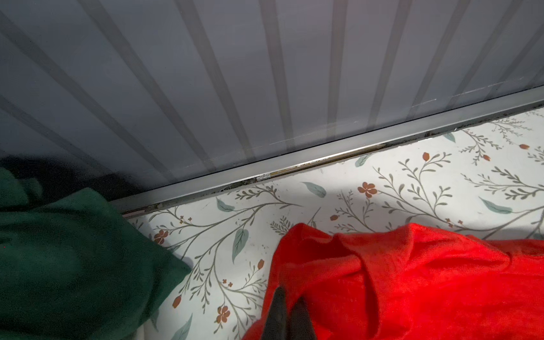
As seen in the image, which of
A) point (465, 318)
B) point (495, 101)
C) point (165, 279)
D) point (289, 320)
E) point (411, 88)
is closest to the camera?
point (289, 320)

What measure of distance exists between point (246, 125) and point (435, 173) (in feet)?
0.71

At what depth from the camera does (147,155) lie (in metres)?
0.27

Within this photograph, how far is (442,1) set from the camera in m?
0.18

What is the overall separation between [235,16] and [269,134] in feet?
0.41

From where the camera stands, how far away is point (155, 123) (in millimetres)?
232

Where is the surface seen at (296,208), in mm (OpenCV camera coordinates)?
(28, 41, 238)

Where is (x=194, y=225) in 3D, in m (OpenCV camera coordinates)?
(-0.087, 0.060, 0.252)

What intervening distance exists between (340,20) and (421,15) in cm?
7.5

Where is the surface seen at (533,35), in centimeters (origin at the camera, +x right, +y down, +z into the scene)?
(28.0, -13.5, 21.6)

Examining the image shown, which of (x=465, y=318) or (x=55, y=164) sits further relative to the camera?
(x=55, y=164)

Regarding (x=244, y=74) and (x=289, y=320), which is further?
(x=244, y=74)

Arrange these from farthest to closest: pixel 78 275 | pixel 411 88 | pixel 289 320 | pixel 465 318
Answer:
pixel 411 88 > pixel 78 275 > pixel 465 318 > pixel 289 320

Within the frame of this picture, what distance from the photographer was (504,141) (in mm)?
228

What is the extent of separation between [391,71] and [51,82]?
30.7cm

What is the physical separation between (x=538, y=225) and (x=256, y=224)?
270 mm

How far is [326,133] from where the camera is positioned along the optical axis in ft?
0.94

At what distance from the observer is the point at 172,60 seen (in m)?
0.19

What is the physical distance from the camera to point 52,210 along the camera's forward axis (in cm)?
19.9

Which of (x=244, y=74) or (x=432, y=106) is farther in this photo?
(x=432, y=106)

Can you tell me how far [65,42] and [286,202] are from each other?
0.22 metres

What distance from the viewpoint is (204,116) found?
0.24 meters

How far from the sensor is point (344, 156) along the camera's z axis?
282 millimetres
